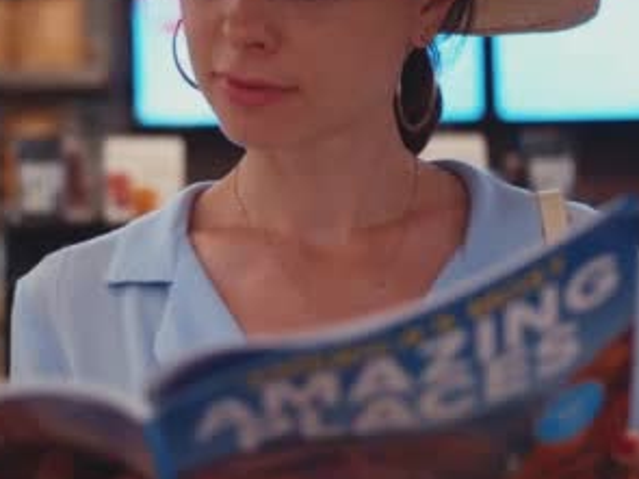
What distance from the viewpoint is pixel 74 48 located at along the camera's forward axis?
5.57m

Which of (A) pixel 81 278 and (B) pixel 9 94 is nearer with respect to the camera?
(A) pixel 81 278

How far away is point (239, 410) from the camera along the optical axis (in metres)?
0.72

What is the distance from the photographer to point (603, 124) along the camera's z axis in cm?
516

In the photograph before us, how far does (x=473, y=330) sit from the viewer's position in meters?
0.75

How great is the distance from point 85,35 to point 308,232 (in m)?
4.23

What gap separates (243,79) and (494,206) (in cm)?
28

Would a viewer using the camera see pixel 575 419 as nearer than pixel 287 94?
Yes

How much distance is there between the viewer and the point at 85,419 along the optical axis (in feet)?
2.46

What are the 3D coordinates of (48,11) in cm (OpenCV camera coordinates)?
(-92, -77, 560)

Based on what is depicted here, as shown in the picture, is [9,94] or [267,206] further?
[9,94]

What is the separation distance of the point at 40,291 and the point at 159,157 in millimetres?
1878

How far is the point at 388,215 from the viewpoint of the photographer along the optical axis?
58.8 inches

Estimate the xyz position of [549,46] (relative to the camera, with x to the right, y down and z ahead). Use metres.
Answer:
(0.69, -0.58, 5.05)

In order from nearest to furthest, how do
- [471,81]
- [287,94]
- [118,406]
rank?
[118,406]
[287,94]
[471,81]

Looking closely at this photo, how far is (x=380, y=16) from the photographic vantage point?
1320 millimetres

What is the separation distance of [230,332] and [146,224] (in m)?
0.16

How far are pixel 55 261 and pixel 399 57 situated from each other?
341 mm

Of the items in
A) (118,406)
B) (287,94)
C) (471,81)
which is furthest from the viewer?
(471,81)

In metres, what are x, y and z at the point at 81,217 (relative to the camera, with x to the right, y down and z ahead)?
(-0.44, -0.04, 3.09)

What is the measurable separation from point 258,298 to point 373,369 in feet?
2.28

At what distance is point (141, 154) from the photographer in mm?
3256

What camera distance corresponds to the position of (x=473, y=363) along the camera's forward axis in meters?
0.75
